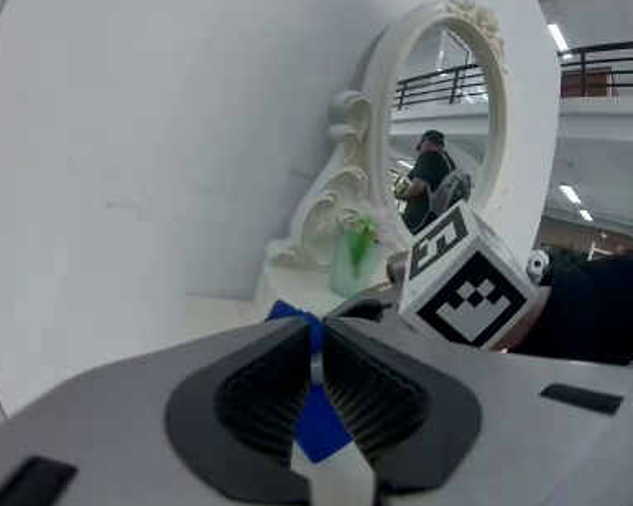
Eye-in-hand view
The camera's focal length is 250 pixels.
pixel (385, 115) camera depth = 38.6 cm.
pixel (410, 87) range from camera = 43.5 cm.
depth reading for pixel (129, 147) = 31.7 cm.
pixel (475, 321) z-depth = 13.5 cm.
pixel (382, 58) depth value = 35.3 cm.
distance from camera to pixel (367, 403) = 8.9 cm.
